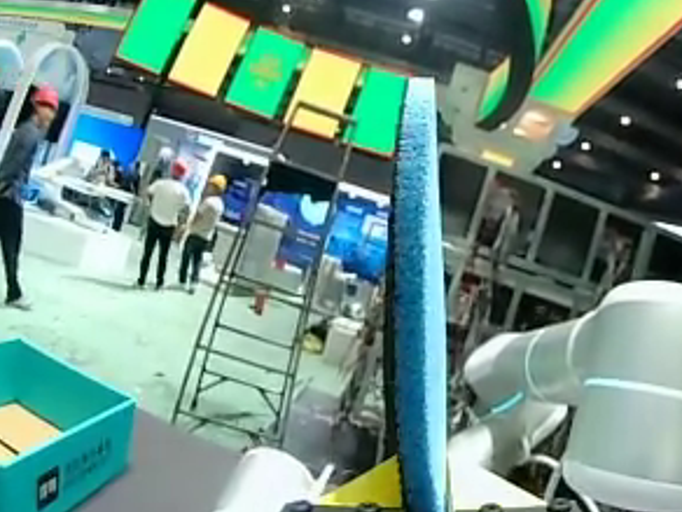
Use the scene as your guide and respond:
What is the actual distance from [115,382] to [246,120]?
486.4 cm

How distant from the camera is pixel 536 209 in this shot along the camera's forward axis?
227.5 cm

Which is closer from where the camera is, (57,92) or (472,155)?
(472,155)

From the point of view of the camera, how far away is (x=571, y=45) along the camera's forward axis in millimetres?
4930

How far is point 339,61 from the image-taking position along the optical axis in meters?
6.689

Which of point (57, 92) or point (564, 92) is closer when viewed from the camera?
point (57, 92)

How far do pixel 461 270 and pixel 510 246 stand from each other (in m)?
0.272

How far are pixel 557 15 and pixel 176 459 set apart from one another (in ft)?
19.766

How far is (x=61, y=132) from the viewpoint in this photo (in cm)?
552.9

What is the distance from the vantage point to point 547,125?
6.399m

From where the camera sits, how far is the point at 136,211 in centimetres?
641.2

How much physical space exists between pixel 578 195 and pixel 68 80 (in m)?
5.852

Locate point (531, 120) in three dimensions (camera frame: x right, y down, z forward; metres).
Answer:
(2.622, -1.960, 6.460)

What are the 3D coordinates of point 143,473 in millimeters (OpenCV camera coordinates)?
(-381, 382, 797)

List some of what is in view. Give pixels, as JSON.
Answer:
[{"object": "insole", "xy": [416, 256]}]

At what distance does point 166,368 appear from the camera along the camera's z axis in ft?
12.055

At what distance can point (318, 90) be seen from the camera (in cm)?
671.0

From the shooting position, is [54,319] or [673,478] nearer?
[673,478]
